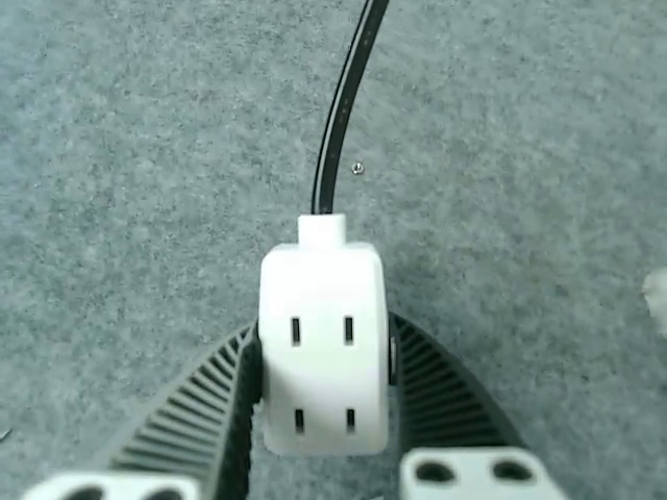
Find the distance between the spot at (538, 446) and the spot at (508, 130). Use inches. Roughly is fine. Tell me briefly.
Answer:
Just about 6 inches.
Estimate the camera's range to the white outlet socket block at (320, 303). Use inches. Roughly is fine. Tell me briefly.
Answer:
Looks like 4 inches.
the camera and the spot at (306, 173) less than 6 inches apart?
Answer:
No
